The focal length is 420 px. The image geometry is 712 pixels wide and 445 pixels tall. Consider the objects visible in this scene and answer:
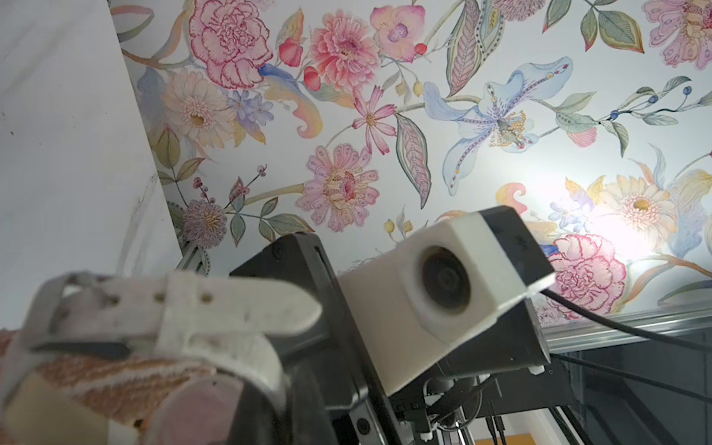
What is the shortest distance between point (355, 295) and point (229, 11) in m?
0.57

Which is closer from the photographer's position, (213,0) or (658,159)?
(213,0)

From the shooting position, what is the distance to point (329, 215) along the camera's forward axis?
29.46 inches

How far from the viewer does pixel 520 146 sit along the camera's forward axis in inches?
28.82

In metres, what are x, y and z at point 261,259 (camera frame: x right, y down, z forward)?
(-0.045, 0.016, 0.195)

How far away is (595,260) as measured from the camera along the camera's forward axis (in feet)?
2.68

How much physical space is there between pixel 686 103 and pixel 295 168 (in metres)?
0.63

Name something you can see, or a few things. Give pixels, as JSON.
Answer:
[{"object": "watch", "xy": [183, 434]}]

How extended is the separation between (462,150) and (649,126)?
29.6 cm

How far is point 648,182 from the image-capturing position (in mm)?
771

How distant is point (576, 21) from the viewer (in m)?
0.67

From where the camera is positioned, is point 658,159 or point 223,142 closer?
point 223,142

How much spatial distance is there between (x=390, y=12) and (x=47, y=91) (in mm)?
490

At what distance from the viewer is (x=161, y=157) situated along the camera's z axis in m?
0.68

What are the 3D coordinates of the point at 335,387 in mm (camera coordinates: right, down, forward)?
(-9, 56, 165)

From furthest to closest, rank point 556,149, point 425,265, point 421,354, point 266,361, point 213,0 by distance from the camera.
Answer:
1. point 556,149
2. point 213,0
3. point 421,354
4. point 425,265
5. point 266,361

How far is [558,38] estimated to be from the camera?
26.52 inches

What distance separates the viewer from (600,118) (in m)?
0.72
